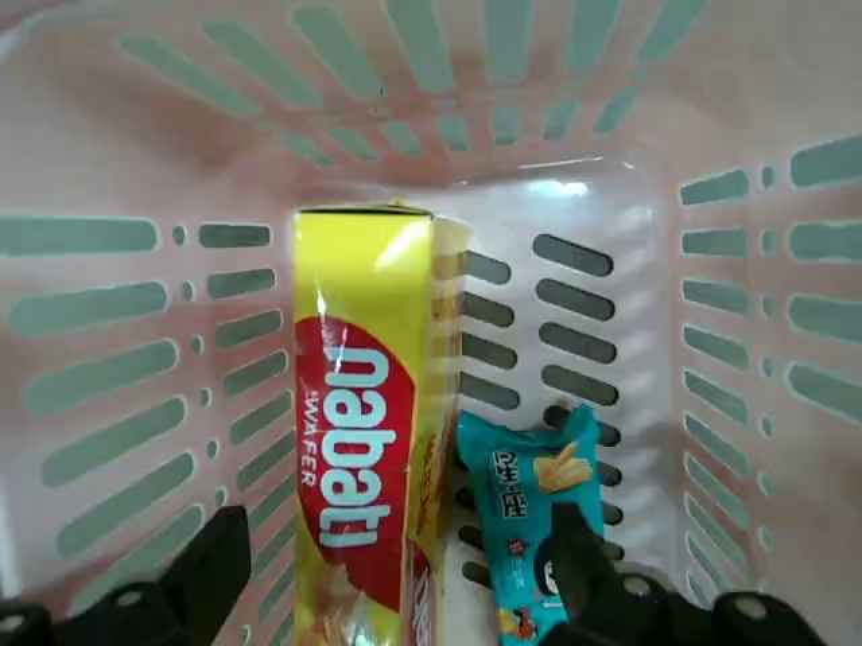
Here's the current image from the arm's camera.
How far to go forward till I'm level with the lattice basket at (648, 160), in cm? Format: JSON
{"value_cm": 5.1}
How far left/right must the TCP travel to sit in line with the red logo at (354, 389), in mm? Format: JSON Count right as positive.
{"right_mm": -11}
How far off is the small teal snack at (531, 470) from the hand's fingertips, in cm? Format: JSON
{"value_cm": 5.7}
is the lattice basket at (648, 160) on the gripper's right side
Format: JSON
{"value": true}
